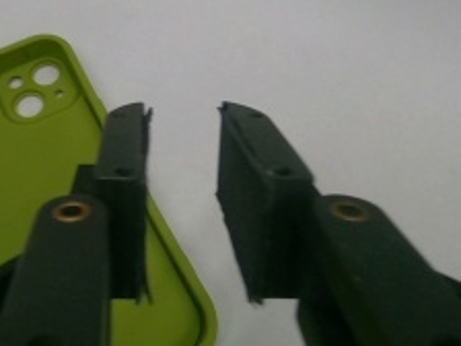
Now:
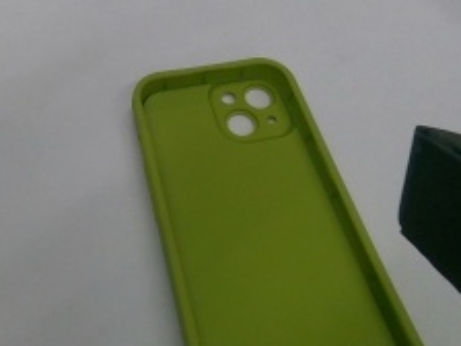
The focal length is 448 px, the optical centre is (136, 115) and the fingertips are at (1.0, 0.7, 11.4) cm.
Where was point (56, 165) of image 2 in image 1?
out of view
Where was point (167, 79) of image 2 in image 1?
out of view
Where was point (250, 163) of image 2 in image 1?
[37, 141]
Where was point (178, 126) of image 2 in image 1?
out of view
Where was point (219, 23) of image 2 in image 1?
[5, 8]
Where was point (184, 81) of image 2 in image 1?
out of view
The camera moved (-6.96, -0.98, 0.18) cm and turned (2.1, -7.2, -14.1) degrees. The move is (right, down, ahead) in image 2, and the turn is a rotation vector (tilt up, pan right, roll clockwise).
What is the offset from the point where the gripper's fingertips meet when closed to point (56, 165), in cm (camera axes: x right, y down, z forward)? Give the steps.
Same point in image 1: out of view, so can't triangulate
Depth by eye ≈ 19.6 cm
Right of the camera = (x − centre x) × depth / focal length = (56 − 136) × 19.6 / 448 = -3.5 cm
Down from the camera = (y − centre y) × depth / focal length = (165 − 115) × 19.6 / 448 = 2.2 cm
From the fingertips = (right, down, depth) − fingertips = (-3.5, 2.2, 19.6) − (1.0, 0.7, 11.4) = (-4.5, 1.5, 8.2) cm
Would the fingertips close on that exact spot? no
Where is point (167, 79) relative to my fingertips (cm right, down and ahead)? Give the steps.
Same point in image 1: out of view, so can't triangulate
Depth by eye ≈ 21.0 cm
Right of the camera = (x − centre x) × depth / focal length = (167 − 136) × 21.0 / 448 = 1.5 cm
Down from the camera = (y − centre y) × depth / focal length = (79 − 115) × 21.0 / 448 = -1.7 cm
From the fingertips = (right, down, depth) − fingertips = (1.5, -1.7, 21.0) − (1.0, 0.7, 11.4) = (0.5, -2.4, 9.6) cm
Would the fingertips close on that exact spot? no
